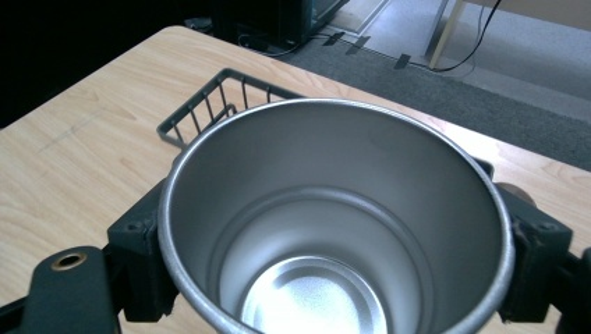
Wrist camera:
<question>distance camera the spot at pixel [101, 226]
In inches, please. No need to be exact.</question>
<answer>That's 12 in.</answer>
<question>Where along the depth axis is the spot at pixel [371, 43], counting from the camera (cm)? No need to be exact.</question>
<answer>Around 163 cm.</answer>
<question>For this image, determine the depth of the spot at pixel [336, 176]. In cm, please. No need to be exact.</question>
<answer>Close to 11 cm.</answer>
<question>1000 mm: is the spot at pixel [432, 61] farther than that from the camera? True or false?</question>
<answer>True.</answer>
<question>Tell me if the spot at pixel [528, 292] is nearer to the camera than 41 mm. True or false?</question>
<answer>False.</answer>
